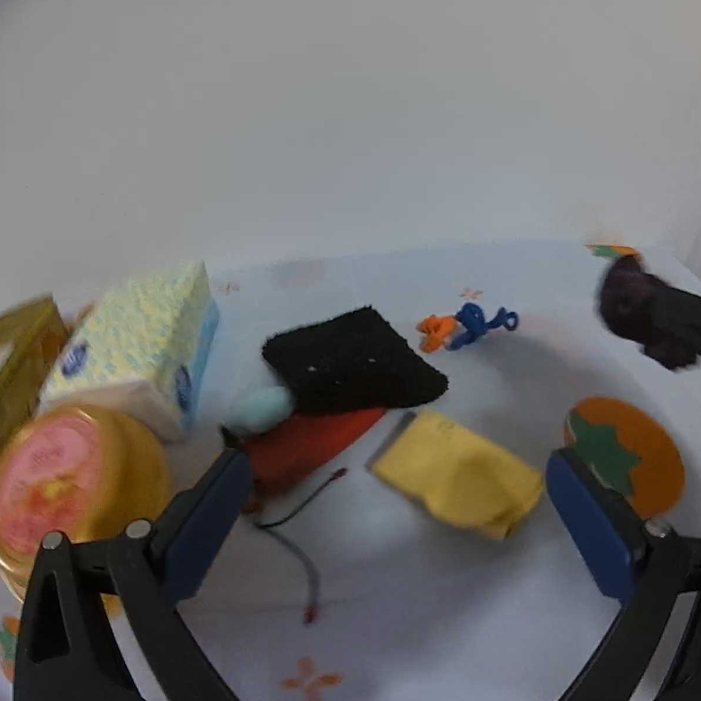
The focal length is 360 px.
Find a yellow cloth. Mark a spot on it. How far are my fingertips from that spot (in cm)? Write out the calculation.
Where the fingertips would meet: pixel (399, 445), depth ≈ 13.1 cm
Yellow cloth: pixel (468, 482), depth ≈ 14.3 cm
Forward = object depth - fingertip depth = 14.3 - 13.1 = 1.2 cm
Right of the fingertips ≈ 2.9 cm
Down from the fingertips ≈ 2.0 cm
Distance = √(forward² + right² + down²) = √(1.2² + 2.9² + 2.0²) = 3.7 cm
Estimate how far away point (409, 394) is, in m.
0.191
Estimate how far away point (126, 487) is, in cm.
10.0
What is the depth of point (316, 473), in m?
0.163
